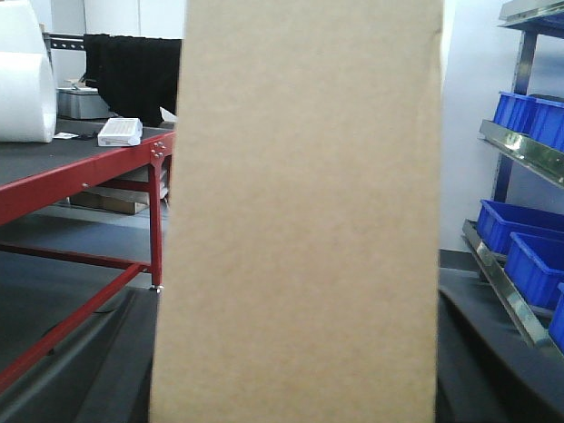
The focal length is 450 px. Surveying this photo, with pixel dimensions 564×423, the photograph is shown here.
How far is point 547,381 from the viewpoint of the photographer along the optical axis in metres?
0.071

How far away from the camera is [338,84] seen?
7.8cm

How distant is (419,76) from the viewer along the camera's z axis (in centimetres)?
7.8

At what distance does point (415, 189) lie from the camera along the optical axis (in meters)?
0.077

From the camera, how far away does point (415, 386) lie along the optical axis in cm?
7.6

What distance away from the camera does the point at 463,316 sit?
9.1 centimetres

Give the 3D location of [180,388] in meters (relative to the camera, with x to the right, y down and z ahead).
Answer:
(-0.017, 0.030, 0.077)

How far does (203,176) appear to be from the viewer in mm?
78

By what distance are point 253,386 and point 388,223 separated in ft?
0.118

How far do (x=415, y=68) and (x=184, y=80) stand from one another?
1.59 inches

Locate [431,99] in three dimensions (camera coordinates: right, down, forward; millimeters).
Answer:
(26, -20, 78)

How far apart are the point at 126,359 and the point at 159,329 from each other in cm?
1.2

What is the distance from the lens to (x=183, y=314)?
77mm

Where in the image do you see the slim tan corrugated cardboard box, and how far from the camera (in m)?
(299, 174), 0.078 m

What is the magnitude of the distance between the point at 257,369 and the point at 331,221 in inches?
1.13
